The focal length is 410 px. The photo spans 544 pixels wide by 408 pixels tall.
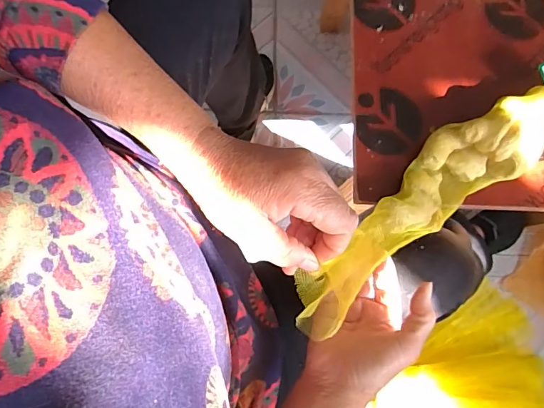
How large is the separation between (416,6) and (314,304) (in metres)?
0.342

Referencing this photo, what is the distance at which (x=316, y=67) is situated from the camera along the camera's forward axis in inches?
38.47

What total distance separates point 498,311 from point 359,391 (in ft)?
2.386

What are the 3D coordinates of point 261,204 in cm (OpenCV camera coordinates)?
(-0.7, 0.0, 24.9)

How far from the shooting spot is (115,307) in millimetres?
193

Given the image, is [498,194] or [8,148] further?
[498,194]

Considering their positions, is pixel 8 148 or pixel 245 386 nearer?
pixel 8 148

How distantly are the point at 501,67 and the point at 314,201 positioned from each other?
32.4 cm

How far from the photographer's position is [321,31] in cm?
99.3

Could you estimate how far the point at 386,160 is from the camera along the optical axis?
0.413 metres

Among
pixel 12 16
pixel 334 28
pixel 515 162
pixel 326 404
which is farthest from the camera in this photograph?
pixel 334 28

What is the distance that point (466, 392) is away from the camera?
0.777m

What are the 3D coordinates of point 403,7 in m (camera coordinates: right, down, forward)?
(0.141, -0.212, 0.452)

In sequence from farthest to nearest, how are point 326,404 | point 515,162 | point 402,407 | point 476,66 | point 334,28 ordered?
point 334,28, point 402,407, point 476,66, point 515,162, point 326,404

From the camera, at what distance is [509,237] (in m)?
0.872

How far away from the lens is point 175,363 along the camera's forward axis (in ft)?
0.677

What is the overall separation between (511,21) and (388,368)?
39.6cm

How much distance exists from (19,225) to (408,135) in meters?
0.361

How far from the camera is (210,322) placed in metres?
0.287

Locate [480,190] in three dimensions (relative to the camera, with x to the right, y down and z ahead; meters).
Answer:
(0.204, -0.013, 0.415)

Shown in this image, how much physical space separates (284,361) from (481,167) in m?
0.264

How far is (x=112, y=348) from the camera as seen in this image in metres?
0.180
